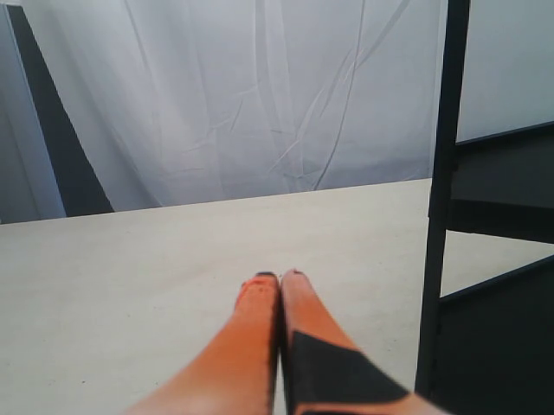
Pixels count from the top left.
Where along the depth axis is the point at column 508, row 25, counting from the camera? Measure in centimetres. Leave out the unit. 66.0
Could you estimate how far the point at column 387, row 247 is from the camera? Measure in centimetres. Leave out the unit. 54.9
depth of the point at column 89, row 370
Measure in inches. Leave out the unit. 15.7
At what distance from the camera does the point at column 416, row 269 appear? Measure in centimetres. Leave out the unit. 50.6
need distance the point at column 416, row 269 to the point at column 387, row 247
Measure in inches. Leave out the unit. 2.1
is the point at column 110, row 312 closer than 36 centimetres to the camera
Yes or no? no
